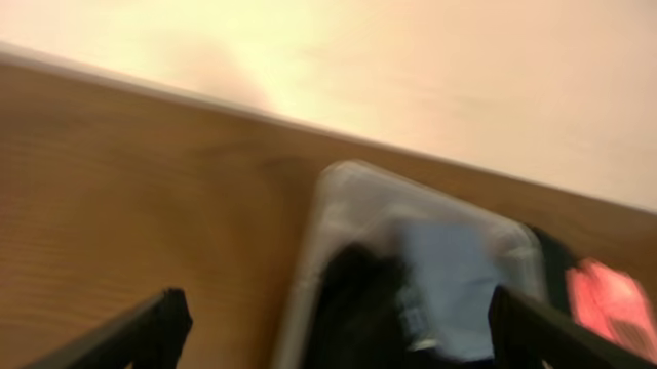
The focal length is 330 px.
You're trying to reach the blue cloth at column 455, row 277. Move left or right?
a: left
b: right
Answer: b
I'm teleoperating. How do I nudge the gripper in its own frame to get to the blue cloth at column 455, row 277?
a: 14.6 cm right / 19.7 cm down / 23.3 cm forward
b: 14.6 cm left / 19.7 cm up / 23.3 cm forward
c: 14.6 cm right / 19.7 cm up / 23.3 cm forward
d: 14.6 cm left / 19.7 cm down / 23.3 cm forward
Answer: a
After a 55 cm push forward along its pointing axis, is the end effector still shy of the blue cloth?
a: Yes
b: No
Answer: b
